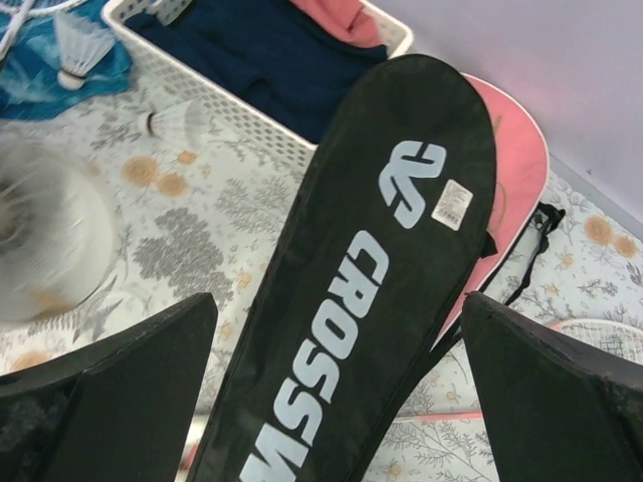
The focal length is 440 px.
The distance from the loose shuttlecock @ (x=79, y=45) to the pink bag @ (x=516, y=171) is 53.3cm.
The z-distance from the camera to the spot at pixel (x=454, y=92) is 50.8cm.
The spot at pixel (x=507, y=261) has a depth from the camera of 52.1cm.
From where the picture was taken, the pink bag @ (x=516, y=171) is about 54.2cm away.
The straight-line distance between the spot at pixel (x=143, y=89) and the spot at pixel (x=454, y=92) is 38.2cm.
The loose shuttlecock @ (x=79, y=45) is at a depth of 48.9cm.
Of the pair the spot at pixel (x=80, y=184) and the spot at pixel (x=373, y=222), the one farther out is the spot at pixel (x=373, y=222).
